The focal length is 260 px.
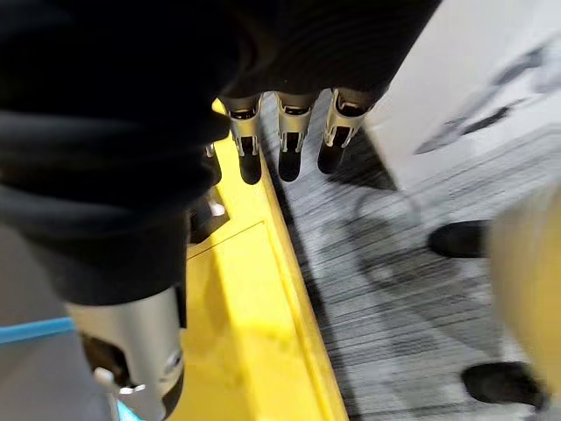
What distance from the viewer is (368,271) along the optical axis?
0.554 metres

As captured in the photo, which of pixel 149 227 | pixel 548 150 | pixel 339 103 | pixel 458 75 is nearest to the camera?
pixel 149 227

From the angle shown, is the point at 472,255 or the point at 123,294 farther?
the point at 472,255

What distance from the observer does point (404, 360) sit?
1.671ft

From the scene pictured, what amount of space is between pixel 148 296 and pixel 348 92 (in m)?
0.086

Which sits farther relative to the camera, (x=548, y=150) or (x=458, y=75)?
(x=548, y=150)

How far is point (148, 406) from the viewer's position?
0.259 feet

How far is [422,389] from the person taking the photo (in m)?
0.489

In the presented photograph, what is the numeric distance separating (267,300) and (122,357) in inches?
14.89

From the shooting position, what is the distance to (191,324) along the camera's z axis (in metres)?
0.506

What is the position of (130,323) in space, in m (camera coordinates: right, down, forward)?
(-0.032, 0.024, 0.061)

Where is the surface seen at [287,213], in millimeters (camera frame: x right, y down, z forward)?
(43, -18, 661)

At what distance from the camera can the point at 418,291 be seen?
0.505 m

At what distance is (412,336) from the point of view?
0.505 m

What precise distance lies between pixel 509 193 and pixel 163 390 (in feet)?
1.870

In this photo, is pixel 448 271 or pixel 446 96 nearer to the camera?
pixel 446 96

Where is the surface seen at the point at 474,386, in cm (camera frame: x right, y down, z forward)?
(35.6, 28.9, 44.8)

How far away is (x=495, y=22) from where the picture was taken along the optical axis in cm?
17.6

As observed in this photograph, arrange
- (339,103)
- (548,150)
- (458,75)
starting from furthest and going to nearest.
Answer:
(548,150) > (458,75) > (339,103)

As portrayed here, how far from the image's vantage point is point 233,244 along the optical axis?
18.62 inches

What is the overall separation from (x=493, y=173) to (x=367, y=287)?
30.5 cm

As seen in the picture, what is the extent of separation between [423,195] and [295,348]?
0.371 metres

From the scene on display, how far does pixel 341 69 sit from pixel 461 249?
0.518m
